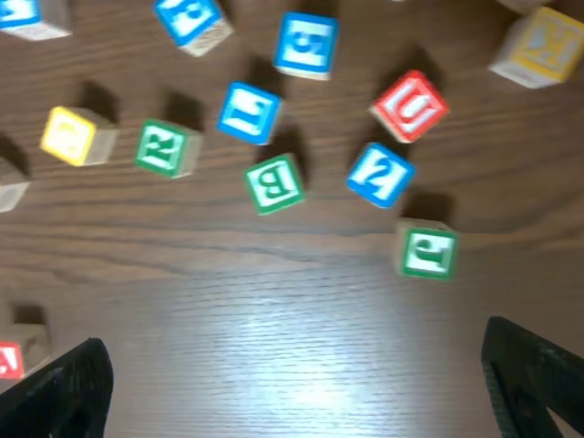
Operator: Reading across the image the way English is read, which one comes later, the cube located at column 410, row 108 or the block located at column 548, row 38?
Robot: the block
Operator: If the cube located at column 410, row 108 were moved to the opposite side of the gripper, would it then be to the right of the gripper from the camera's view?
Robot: no
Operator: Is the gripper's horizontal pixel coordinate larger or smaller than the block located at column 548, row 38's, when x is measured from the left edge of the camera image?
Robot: smaller
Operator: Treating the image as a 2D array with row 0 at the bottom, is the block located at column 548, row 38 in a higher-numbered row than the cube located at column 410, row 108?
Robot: yes
